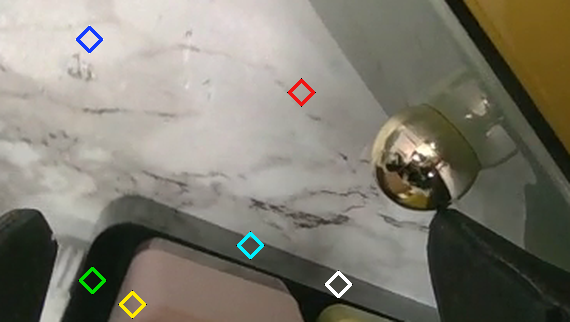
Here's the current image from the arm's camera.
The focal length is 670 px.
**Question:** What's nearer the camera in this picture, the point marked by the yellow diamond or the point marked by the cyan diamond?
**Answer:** point marked by the yellow diamond

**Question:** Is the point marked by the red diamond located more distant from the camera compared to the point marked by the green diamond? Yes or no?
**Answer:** yes

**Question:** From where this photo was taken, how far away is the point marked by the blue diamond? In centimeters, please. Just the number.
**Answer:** 18.7

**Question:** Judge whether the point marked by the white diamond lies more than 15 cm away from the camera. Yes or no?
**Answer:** yes

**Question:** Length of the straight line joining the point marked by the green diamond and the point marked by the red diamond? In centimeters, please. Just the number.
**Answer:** 8.1

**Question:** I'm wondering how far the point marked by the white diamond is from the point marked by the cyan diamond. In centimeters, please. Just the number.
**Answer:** 2.8

